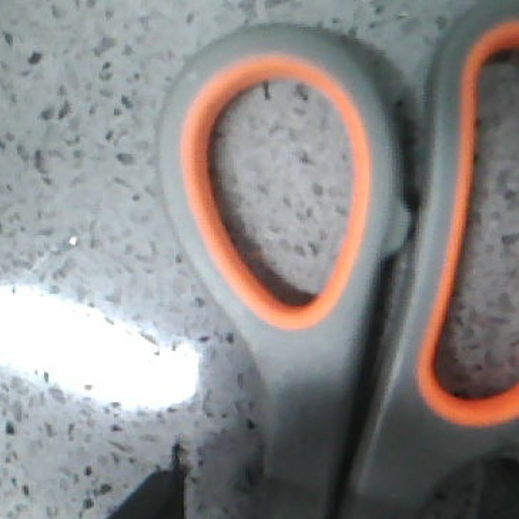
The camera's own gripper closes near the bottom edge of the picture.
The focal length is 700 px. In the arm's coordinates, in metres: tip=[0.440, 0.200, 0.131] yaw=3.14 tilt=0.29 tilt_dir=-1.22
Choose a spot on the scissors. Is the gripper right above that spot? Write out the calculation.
Scissors: at (351, 476)
Spot straight below the gripper: (342, 508)
Error right in the picture ≈ 0.002 m
Error up in the picture ≈ 0.005 m
Picture right, in the arm's axes = (cos(yaw), sin(yaw)) = (cos(3.14), sin(3.14)) = (-1.000, 0.002)
Picture up, in the arm's axes = (-sin(yaw), cos(yaw)) = (-0.002, -1.000)
Move = error right × picture right + error up × picture up = 0.002 × (-1.000, 0.002) + 0.005 × (-0.002, -1.000) = (-0.002, -0.005) m
Target = tip + move = (0.440, 0.200) + (-0.002, -0.005) = (0.438, 0.195) m
Length of the move = √((-0.002)² + (-0.005)²) = 0.005 m
Lined up (within 0.02 m)? 0.005 < 0.02, so yes
